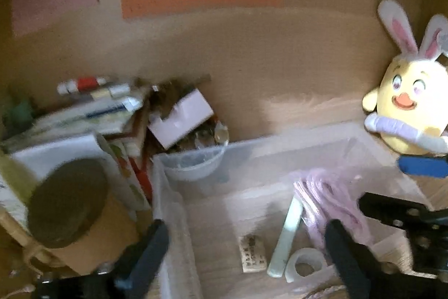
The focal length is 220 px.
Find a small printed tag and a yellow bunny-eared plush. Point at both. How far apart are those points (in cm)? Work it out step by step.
Small printed tag: pixel (253, 253), depth ≈ 21.0 cm
Yellow bunny-eared plush: pixel (417, 105), depth ≈ 27.0 cm
Offset across the image ≈ 31.8 cm
Depth offset = 27.0 - 21.0 = 6.0 cm
Straight-line distance = sqrt(offset across the image^2 + depth offset^2) = sqrt(31.8^2 + 6.0^2) = 32.4 cm
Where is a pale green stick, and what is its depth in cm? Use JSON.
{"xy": [289, 237], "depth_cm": 21.9}
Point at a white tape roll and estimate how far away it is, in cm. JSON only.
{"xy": [304, 264], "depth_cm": 19.7}
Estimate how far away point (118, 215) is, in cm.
16.3
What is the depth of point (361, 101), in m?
0.399
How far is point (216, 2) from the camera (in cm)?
22.7
